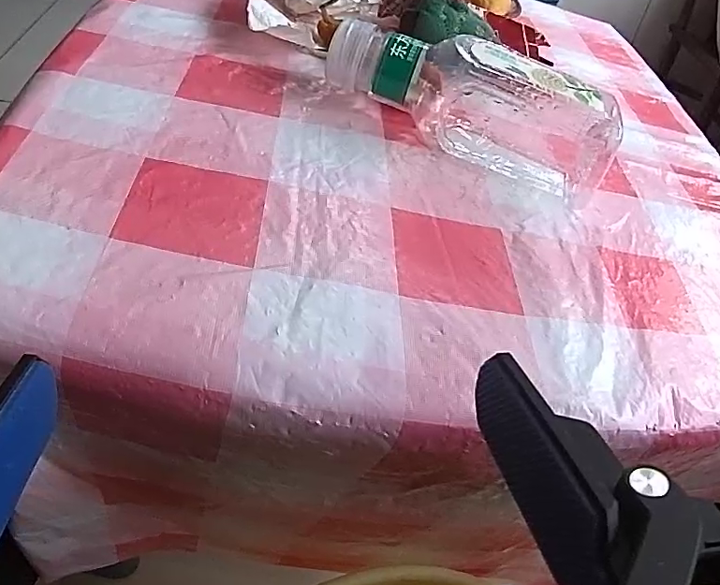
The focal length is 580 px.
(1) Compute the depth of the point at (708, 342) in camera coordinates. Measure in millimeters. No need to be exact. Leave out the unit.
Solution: 254
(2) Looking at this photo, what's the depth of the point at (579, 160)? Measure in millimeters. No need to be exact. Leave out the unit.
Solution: 297
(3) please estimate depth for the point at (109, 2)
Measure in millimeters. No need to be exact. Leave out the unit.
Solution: 323
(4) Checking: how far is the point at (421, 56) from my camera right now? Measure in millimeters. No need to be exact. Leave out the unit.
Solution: 278
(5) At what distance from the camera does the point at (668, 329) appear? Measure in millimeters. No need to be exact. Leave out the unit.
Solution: 253
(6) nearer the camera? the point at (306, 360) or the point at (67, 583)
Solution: point at (306, 360)
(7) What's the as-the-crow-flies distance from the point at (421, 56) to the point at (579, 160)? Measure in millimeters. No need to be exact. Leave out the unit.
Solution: 104
